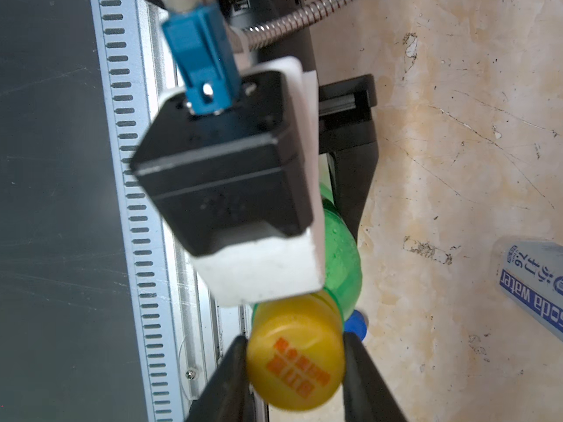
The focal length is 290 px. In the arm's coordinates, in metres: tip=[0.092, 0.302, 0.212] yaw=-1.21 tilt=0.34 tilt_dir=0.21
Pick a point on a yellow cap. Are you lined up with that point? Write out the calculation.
Yellow cap: at (294, 368)
Spot straight below the gripper: (298, 355)
Offset right in the image ≈ -0.001 m
Offset up in the image ≈ 0.005 m (measured in the arm's xy plane; from this camera angle, the point appears below the landing spot)
Image right, in the arm's axes = (cos(yaw), sin(yaw)) = (cos(-1.21), sin(-1.21)) = (0.353, -0.936)
Image up, in the arm's axes = (-sin(yaw), cos(yaw)) = (0.936, 0.353)
Move = offset right × image right + offset up × image up = -0.001 × (0.353, -0.936) + 0.005 × (0.936, 0.353) = (0.004, 0.003) m
New position = tip + move = (0.092, 0.302) + (0.004, 0.003) = (0.096, 0.305) m
Distance to move = √(0.004² + 0.003²) = 0.005 m
Lined up (within 0.02 m)? 0.005 < 0.02, so yes
